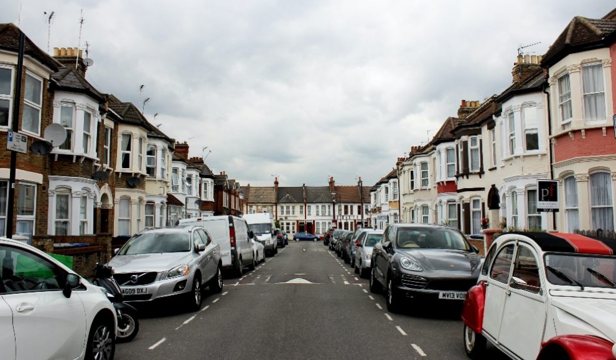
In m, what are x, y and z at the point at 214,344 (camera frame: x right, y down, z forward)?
(-1.39, 2.43, 7.48)

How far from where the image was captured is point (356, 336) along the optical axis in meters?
7.95

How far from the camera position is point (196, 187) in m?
45.6

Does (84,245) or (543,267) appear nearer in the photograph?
(543,267)

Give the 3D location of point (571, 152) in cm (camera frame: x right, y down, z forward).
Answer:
(783, -83, 1498)

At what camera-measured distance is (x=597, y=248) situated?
5.22 metres

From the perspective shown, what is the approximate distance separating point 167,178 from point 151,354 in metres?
25.2

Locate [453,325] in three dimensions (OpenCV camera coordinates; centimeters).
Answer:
(257, 257, 891)

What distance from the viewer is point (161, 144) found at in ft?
95.5

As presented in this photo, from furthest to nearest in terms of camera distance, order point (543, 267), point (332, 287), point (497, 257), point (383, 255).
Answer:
point (332, 287), point (383, 255), point (497, 257), point (543, 267)

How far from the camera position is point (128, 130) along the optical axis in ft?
81.6

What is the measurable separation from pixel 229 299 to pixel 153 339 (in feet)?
14.6

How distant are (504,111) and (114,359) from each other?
58.9ft

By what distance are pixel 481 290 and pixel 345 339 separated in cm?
228

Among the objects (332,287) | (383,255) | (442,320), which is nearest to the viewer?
(442,320)

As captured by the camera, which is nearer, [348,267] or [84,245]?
[84,245]

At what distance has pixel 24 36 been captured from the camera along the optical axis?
32.7ft

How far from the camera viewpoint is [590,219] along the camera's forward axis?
14234 millimetres

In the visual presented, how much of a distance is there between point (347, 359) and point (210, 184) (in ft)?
150

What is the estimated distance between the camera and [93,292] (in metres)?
5.97

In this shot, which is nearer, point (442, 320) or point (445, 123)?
point (442, 320)

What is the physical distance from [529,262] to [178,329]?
19.4ft

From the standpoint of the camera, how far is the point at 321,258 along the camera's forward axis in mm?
29922
